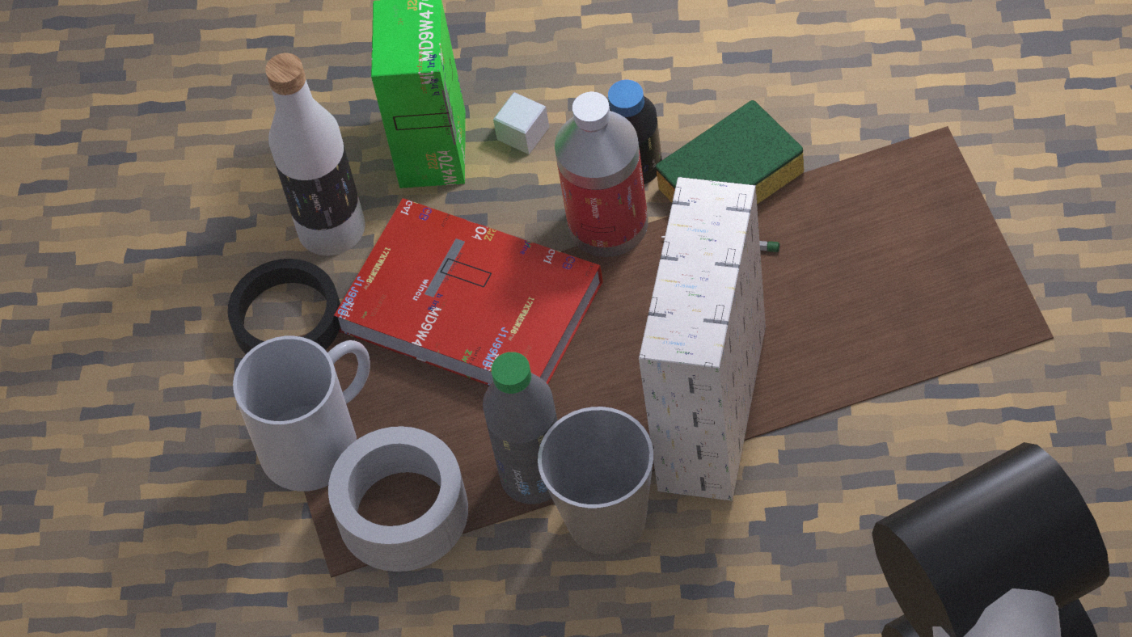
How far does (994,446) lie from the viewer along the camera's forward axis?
7.602 ft

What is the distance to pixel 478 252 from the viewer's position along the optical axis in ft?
7.982

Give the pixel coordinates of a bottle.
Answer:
(312, 163)

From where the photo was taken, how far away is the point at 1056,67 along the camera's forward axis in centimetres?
251.3

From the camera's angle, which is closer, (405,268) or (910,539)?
(910,539)

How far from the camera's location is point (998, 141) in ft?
8.126

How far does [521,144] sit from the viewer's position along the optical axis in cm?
250.9

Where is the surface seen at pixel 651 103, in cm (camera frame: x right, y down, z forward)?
(7.3, -18.5, 244.2)

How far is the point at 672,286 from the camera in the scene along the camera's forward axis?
85.71 inches

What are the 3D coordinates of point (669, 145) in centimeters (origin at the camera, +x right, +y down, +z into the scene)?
(9.1, -15.3, 250.9)

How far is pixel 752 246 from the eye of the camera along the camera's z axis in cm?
224.5

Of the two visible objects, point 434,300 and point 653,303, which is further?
point 434,300

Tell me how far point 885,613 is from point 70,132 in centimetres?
87.4

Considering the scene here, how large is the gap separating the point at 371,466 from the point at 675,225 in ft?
1.102

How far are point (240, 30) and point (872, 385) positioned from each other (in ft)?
2.277

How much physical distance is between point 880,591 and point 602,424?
0.841 feet

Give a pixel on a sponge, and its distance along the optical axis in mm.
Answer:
(737,154), 2450 mm

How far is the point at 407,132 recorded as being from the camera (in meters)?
2.441

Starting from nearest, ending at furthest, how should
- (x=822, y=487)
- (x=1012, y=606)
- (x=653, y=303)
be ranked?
(x=1012, y=606), (x=653, y=303), (x=822, y=487)
